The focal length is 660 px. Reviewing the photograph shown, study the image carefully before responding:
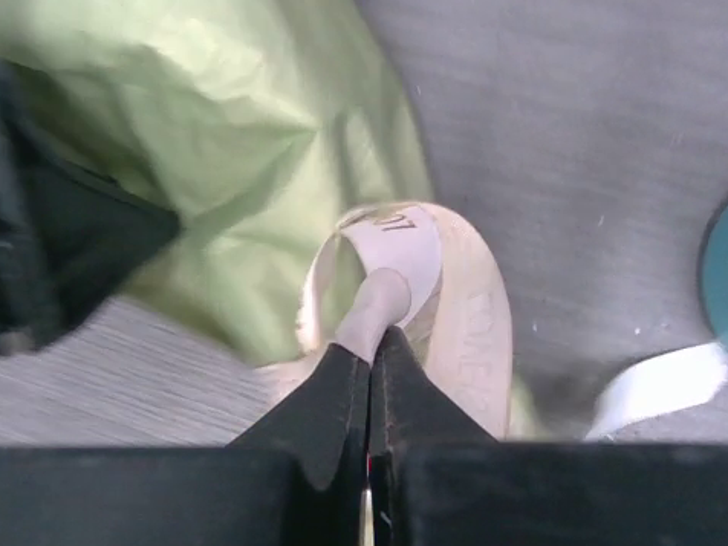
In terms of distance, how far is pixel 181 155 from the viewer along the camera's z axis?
26.1cm

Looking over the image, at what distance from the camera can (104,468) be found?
34mm

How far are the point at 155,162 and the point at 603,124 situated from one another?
194 mm

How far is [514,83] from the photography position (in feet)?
0.976

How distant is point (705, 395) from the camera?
0.286m

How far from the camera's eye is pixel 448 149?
0.996 feet

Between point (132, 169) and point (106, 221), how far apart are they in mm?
33

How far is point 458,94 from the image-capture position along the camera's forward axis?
0.302 meters

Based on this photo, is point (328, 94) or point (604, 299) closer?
point (328, 94)

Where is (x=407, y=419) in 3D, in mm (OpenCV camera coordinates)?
(6, 20, 90)

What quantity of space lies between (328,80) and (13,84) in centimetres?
10.6

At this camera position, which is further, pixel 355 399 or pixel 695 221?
pixel 695 221

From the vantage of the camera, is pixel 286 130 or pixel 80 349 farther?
pixel 80 349

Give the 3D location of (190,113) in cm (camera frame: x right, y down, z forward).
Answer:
(-6.5, -5.9, 24.7)

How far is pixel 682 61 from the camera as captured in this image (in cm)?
28.4

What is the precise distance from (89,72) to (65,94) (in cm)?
1.7

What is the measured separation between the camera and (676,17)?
284 mm

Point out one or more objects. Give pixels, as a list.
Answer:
- cream ribbon (415,265)
